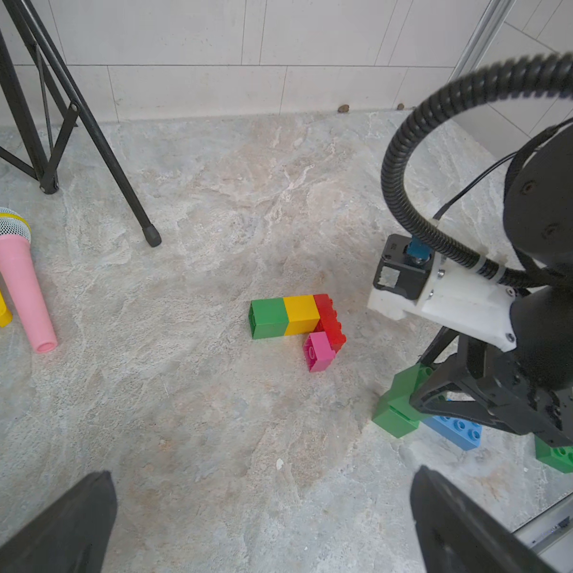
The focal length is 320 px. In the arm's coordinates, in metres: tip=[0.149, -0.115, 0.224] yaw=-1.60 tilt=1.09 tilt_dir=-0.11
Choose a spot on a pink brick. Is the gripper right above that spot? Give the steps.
Pink brick: at (319, 351)
Going straight down, the gripper lands at: (222, 520)
Offset right in the picture ≈ 0.089 m
Offset up in the picture ≈ 0.139 m
Picture right, in the arm's axes = (cos(yaw), sin(yaw)) = (cos(-1.60), sin(-1.60)) = (-0.029, -1.000)
Picture up, in the arm's axes = (-sin(yaw), cos(yaw)) = (1.000, -0.029)
Move = offset right × picture right + offset up × picture up = 0.089 × (-0.029, -1.000) + 0.139 × (1.000, -0.029) = (0.136, -0.093) m
Target = tip + move = (0.149, -0.115) + (0.136, -0.093) = (0.285, -0.208) m
Distance to move = √(0.136² + (-0.093)²) = 0.165 m
Lined up (within 0.02 m)? 0.165 ≥ 0.02, so no
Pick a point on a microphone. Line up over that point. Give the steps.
Microphone: at (22, 288)
Going straight down, the gripper lands at: (222, 520)
Offset right in the picture ≈ -0.222 m
Offset up in the picture ≈ 0.187 m
Picture right, in the arm's axes = (cos(yaw), sin(yaw)) = (cos(-1.60), sin(-1.60)) = (-0.029, -1.000)
Picture up, in the arm's axes = (-sin(yaw), cos(yaw)) = (1.000, -0.029)
Move = offset right × picture right + offset up × picture up = -0.222 × (-0.029, -1.000) + 0.187 × (1.000, -0.029) = (0.193, 0.217) m
Target = tip + move = (0.149, -0.115) + (0.193, 0.217) = (0.342, 0.102) m
Distance to move = √(0.193² + 0.217²) = 0.290 m
Already lined up (within 0.02 m)? 0.290 ≥ 0.02, so no
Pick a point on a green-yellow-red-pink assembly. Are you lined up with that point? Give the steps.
Green-yellow-red-pink assembly: at (297, 320)
Going straight down, the gripper lands at: (222, 520)
Offset right in the picture ≈ 0.068 m
Offset up in the picture ≈ 0.173 m
Picture right, in the arm's axes = (cos(yaw), sin(yaw)) = (cos(-1.60), sin(-1.60)) = (-0.029, -1.000)
Picture up, in the arm's axes = (-sin(yaw), cos(yaw)) = (1.000, -0.029)
Move = offset right × picture right + offset up × picture up = 0.068 × (-0.029, -1.000) + 0.173 × (1.000, -0.029) = (0.171, -0.073) m
Target = tip + move = (0.149, -0.115) + (0.171, -0.073) = (0.320, -0.188) m
Distance to move = √(0.171² + (-0.073)²) = 0.186 m
Lined up (within 0.02 m)? 0.186 ≥ 0.02, so no
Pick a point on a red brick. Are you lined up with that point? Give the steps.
Red brick: at (331, 318)
Going straight down, the gripper lands at: (222, 520)
Offset right in the picture ≈ 0.107 m
Offset up in the picture ≈ 0.179 m
Picture right, in the arm's axes = (cos(yaw), sin(yaw)) = (cos(-1.60), sin(-1.60)) = (-0.029, -1.000)
Picture up, in the arm's axes = (-sin(yaw), cos(yaw)) = (1.000, -0.029)
Move = offset right × picture right + offset up × picture up = 0.107 × (-0.029, -1.000) + 0.179 × (1.000, -0.029) = (0.176, -0.112) m
Target = tip + move = (0.149, -0.115) + (0.176, -0.112) = (0.325, -0.227) m
Distance to move = √(0.176² + (-0.112)²) = 0.209 m
Lined up (within 0.02 m)? 0.209 ≥ 0.02, so no
